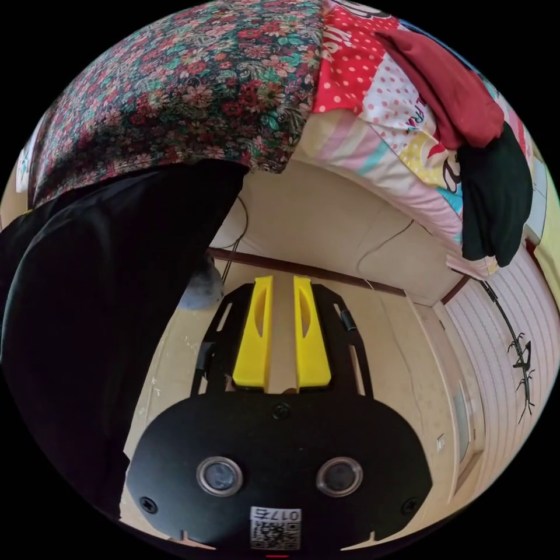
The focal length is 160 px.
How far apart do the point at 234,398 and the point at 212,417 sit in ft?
0.034

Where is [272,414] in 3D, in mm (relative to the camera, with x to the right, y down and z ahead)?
(-2, 42, 42)

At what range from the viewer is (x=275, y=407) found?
0.045m

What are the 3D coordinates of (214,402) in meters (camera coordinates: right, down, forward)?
(-0.022, 0.041, 0.044)

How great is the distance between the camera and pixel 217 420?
3.9 centimetres

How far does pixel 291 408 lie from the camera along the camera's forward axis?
1.73 inches

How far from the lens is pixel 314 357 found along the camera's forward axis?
6.6 centimetres

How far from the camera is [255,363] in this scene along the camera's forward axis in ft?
0.211

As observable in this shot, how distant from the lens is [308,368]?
63mm

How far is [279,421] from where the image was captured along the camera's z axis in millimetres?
40

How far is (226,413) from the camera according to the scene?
42 mm

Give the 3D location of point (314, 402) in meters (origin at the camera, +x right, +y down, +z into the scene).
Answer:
(0.012, 0.040, 0.045)

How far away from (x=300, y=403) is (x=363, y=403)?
0.023m

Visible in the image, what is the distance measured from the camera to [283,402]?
0.046m
